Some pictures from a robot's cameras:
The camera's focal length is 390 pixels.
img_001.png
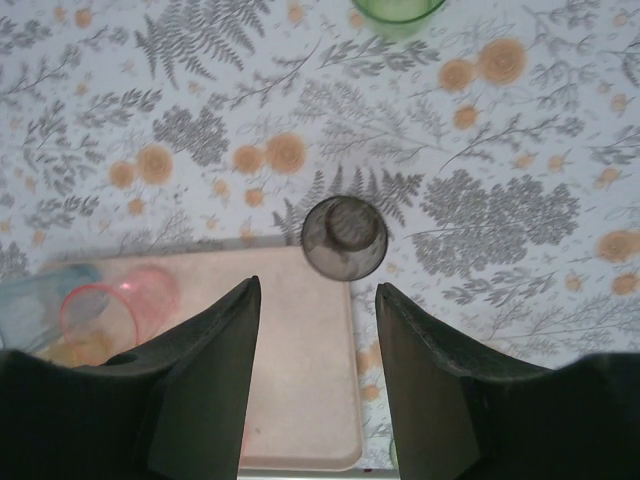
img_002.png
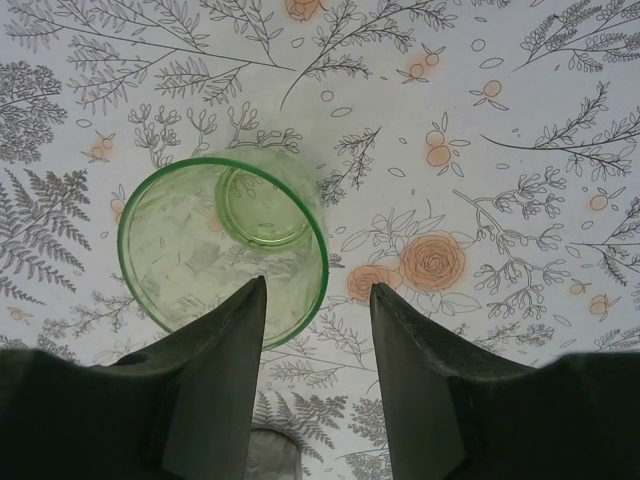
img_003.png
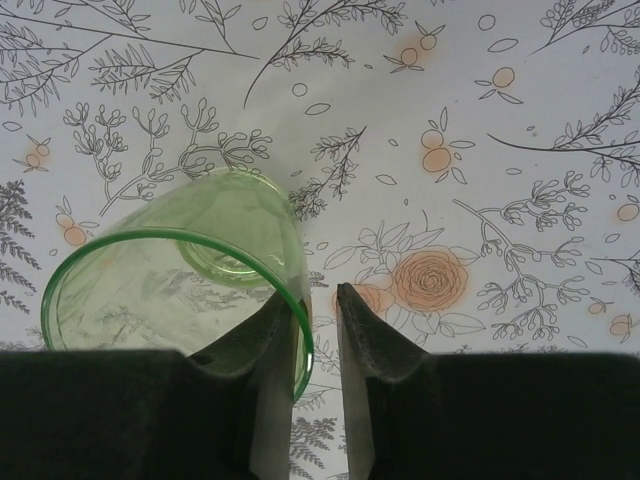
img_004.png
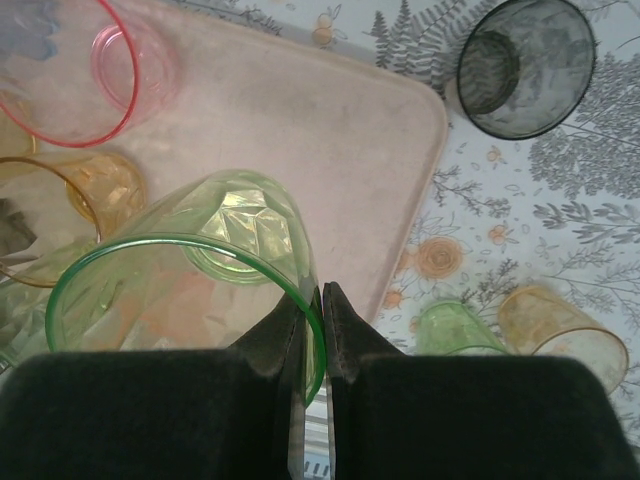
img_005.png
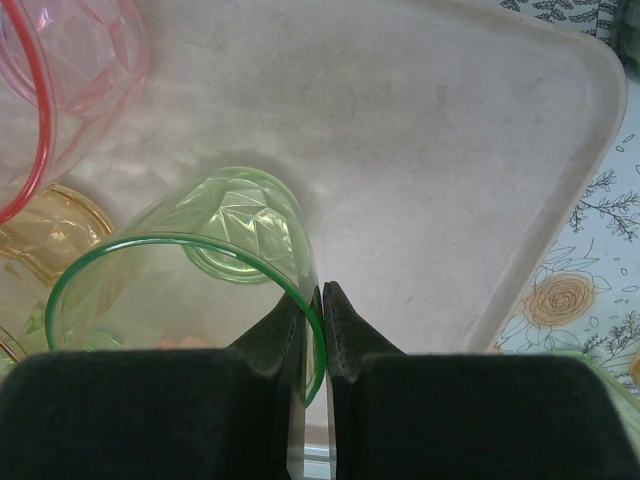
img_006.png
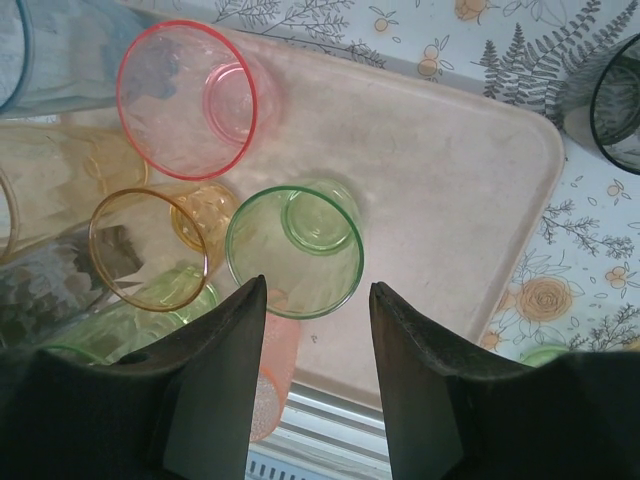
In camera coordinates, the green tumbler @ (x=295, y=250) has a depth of 33 cm.
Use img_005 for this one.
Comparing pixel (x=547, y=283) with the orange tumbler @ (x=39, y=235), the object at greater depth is pixel (x=547, y=283).
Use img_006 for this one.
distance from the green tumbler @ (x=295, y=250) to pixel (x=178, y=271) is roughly 9 cm
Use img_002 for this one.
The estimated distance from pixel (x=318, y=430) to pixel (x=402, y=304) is 22 cm.
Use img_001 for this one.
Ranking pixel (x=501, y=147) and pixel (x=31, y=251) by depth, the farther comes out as pixel (x=31, y=251).
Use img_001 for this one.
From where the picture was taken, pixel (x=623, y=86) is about 34 cm away.
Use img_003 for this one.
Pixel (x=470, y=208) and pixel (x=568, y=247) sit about 5 cm from each other.
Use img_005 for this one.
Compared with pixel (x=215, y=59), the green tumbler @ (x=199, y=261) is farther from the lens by 3 cm.
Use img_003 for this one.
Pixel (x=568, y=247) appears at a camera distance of 19 cm.
